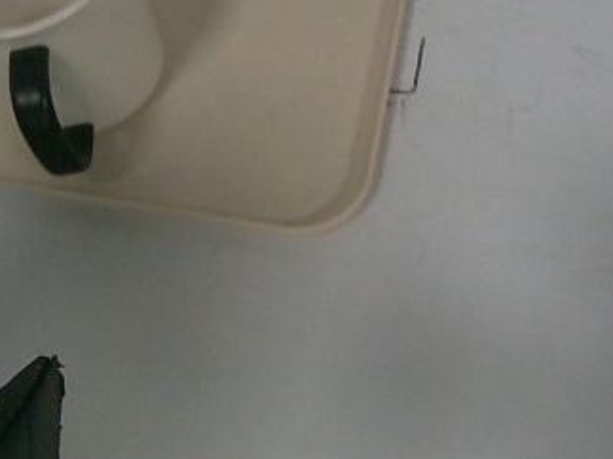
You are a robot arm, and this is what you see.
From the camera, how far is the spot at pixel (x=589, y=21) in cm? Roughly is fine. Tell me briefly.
Maybe 38 cm.
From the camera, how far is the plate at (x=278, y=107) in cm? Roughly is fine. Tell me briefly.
About 36 cm from the camera.
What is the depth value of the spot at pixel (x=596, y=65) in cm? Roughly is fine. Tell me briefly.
37 cm.
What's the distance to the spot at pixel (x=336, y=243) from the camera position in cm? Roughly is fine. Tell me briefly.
Close to 33 cm.
